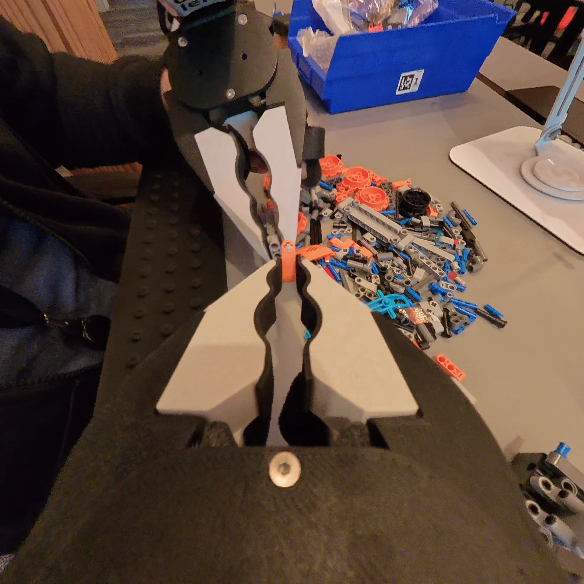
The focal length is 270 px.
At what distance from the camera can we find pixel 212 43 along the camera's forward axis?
16.3 centimetres

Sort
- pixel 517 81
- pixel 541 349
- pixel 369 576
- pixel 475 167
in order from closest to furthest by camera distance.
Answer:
pixel 369 576
pixel 541 349
pixel 475 167
pixel 517 81

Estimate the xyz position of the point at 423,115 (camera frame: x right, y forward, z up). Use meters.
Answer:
(0.214, 0.433, 0.289)

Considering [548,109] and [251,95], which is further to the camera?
[548,109]

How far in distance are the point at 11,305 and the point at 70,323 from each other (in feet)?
0.133

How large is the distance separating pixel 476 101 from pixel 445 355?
484 millimetres

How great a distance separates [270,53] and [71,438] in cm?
29.0

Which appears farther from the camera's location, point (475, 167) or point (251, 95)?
point (475, 167)

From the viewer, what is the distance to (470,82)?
0.461m

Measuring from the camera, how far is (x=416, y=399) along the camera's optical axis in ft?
0.222

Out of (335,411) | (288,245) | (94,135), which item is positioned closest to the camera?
(335,411)

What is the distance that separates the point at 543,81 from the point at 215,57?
65.1 cm

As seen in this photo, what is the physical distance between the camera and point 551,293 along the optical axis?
255mm

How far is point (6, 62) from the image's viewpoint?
0.759 feet

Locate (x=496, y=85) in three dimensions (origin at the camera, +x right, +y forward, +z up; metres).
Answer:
(0.377, 0.488, 0.382)

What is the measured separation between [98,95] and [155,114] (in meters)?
0.059

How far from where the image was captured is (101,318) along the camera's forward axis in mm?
233

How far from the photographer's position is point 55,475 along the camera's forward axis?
18.0 cm

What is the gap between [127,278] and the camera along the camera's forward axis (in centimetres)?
24.6

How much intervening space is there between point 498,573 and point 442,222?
12.30 inches

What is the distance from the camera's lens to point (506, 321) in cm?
23.2

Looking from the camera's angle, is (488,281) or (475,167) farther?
(475,167)

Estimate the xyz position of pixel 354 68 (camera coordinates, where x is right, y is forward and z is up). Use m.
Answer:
(0.091, 0.385, 0.329)
